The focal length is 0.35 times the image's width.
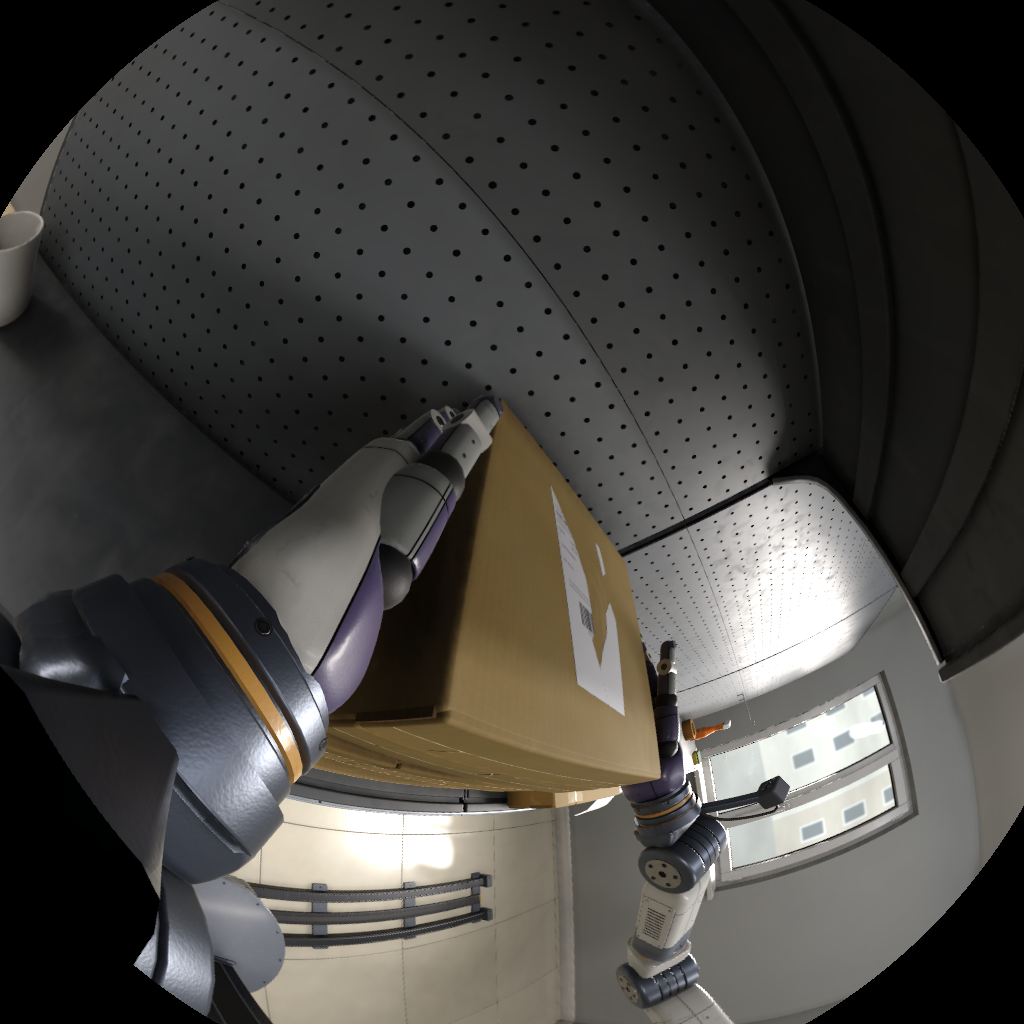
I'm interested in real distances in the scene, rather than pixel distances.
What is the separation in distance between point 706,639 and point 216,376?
93.5cm

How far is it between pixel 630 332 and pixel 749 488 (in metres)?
0.258

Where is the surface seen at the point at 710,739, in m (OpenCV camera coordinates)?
(1.151, 1.319, 1.543)

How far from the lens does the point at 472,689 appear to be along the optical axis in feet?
0.364

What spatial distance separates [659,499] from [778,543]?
262 millimetres

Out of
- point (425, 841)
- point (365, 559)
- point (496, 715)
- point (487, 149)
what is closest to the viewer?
point (365, 559)

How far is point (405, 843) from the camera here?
0.972m

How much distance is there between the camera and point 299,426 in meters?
0.291

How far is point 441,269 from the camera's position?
0.206 metres

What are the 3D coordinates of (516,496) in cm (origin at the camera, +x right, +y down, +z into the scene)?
(0.3, -0.9, 21.6)

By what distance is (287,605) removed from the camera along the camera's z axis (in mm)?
62

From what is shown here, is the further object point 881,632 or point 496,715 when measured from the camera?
point 881,632

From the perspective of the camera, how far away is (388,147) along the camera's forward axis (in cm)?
13.5

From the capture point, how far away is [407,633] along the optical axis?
13.5 cm

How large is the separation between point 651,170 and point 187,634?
312 millimetres

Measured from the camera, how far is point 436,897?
0.867 m

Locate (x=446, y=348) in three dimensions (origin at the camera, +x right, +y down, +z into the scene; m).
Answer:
(-0.050, -0.126, 0.251)

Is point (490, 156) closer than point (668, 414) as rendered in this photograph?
Yes

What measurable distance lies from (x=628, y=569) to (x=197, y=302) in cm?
57.8

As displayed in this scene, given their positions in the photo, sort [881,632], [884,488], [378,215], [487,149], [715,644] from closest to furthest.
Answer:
[487,149] → [378,215] → [884,488] → [715,644] → [881,632]

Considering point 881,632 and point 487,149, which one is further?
point 881,632

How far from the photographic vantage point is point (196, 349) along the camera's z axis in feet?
0.710

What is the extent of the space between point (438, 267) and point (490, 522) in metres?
0.183
